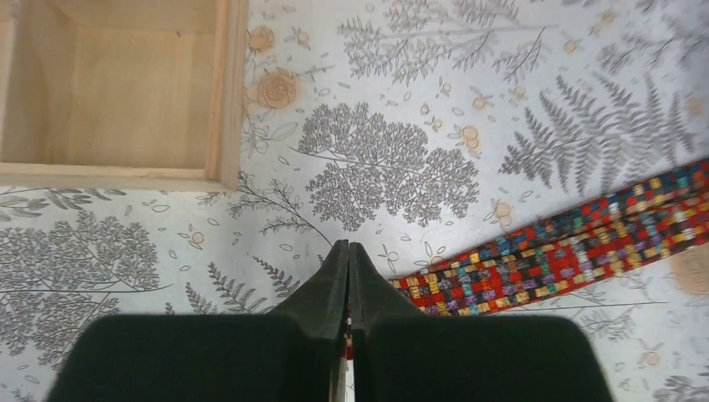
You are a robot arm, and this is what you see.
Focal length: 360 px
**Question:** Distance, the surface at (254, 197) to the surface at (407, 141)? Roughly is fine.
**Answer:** 113 millimetres.

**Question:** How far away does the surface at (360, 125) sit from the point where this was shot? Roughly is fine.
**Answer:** 254 millimetres.

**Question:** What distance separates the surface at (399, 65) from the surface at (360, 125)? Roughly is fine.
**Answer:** 53 millimetres.

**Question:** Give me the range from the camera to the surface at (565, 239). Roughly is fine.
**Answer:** 251 millimetres.

